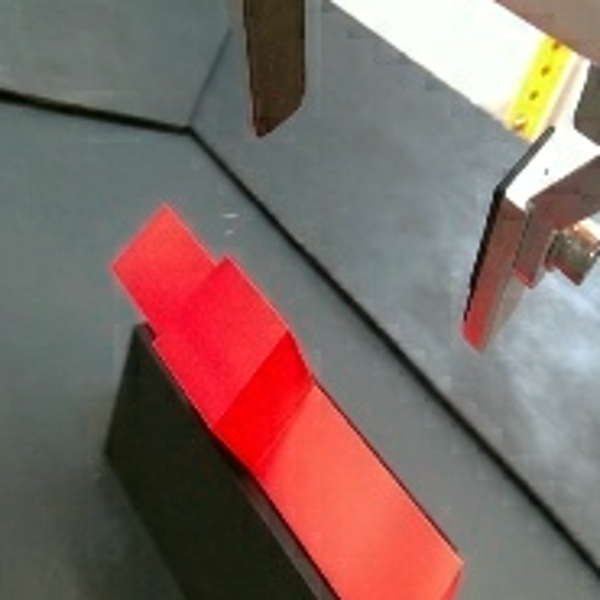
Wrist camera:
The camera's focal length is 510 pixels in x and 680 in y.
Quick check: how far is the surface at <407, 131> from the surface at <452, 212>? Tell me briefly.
My estimate is 8.2 cm.
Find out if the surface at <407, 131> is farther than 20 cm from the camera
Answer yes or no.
Yes.
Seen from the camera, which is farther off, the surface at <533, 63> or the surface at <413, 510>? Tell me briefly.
My answer is the surface at <533, 63>.
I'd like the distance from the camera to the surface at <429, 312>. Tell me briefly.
I'd say 39.2 cm.
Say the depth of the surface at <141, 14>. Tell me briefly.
Approximately 48.7 cm.
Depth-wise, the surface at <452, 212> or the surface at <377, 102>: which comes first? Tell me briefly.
Closer: the surface at <452, 212>
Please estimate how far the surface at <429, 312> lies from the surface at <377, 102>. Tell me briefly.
Roughly 18.3 cm in a straight line.
